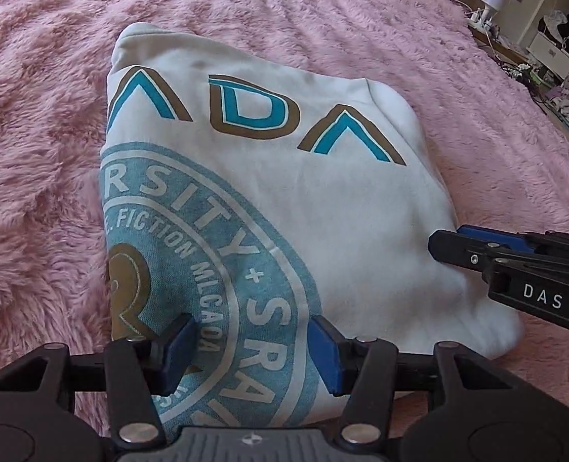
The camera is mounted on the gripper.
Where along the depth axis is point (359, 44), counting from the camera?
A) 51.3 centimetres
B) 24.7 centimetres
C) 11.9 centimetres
A
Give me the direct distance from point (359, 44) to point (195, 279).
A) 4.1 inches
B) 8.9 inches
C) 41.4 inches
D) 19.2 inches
D
